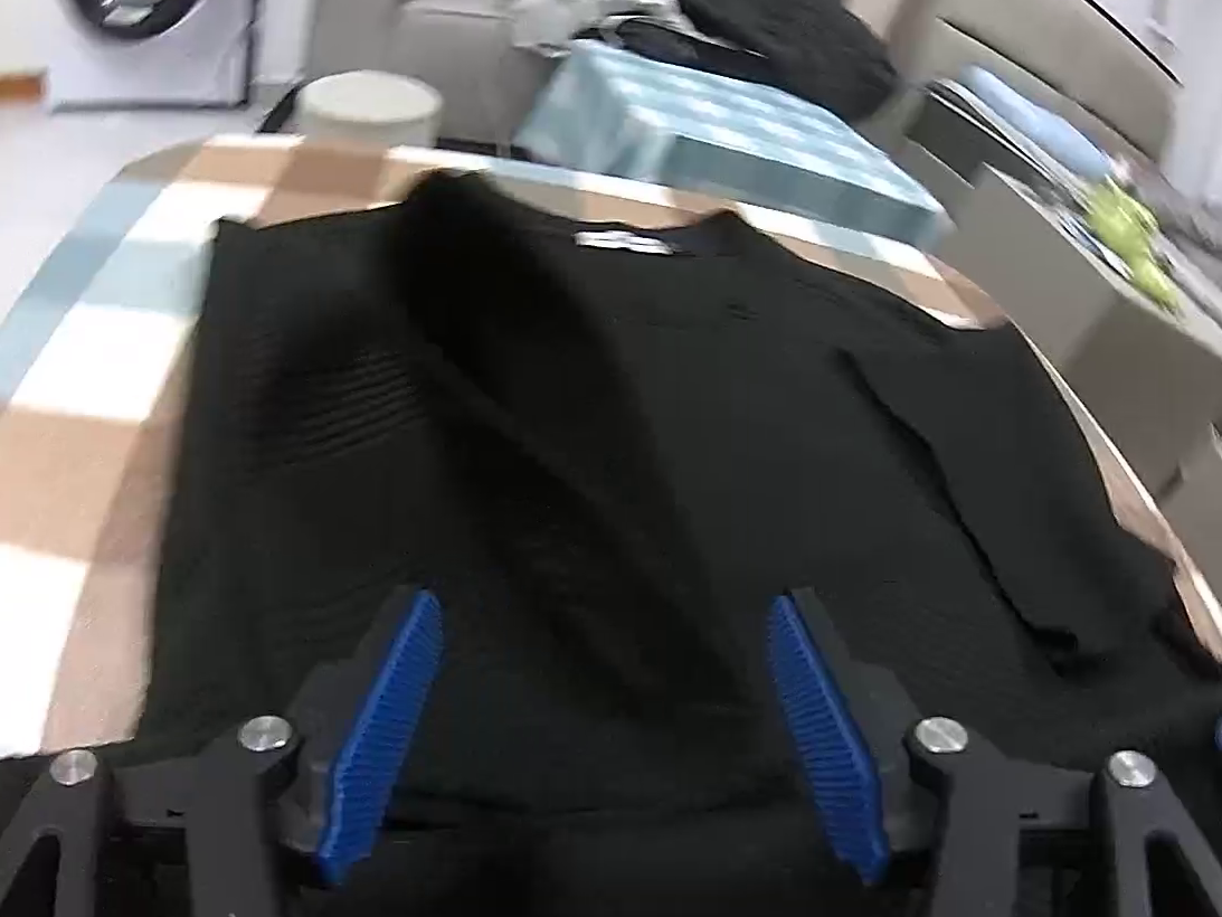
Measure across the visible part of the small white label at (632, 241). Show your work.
Real span ≈ 7.0 cm
Opposite edges: (576, 234), (675, 248)
Span in the image = √((675 − 576)² + (248 − 234)²) = 100 px
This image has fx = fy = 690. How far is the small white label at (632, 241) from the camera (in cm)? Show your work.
Distance from the camera = focal length × real span / span in the image = 690 × 7.0 / 100 = 48.3 cm
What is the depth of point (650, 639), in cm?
22.4
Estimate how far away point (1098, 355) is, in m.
0.883
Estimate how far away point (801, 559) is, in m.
0.280
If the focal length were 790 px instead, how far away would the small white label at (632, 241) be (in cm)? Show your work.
Distance from the camera = focal length × real span / span in the image = 790 × 7.0 / 100 = 55.3 cm
